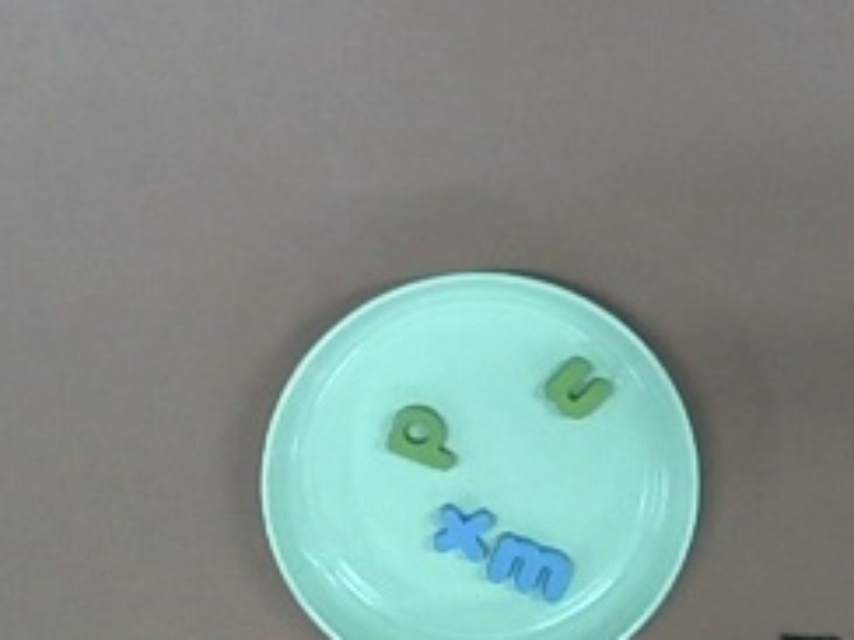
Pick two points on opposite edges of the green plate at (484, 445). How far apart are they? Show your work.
Real span ≈ 19.9 cm
Opposite edges: (264, 482), (698, 482)
Span in pixels = 698 - 264 = 434 px
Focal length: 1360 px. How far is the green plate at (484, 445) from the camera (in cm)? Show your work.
Distance = focal length × real span / span in pixels = 1360 × 19.9 / 434 = 62.4 cm
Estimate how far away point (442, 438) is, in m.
0.637
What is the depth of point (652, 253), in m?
0.633
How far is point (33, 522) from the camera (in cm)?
64.8
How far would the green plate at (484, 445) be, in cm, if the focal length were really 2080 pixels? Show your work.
Distance = focal length × real span / span in pixels = 2080 × 19.9 / 434 = 95.4 cm
